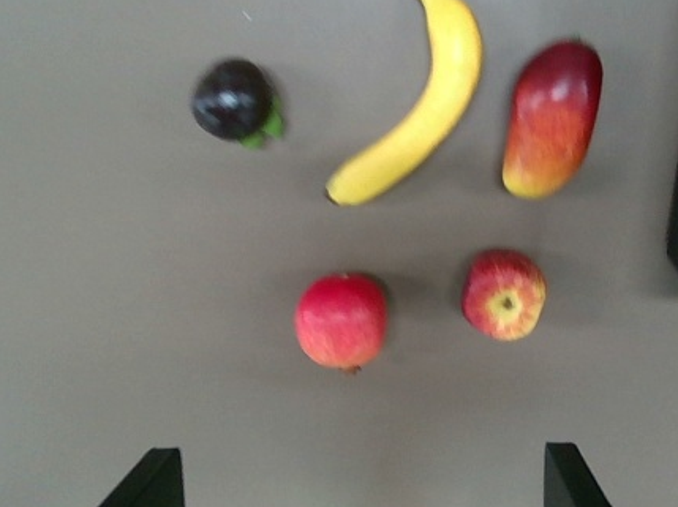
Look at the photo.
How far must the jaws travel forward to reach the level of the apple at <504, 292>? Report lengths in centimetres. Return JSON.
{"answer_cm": 31.2}
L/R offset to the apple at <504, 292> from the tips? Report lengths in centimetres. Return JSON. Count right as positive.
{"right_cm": 8.6}
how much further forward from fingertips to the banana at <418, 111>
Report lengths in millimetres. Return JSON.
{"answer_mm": 307}
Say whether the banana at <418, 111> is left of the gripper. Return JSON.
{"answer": false}
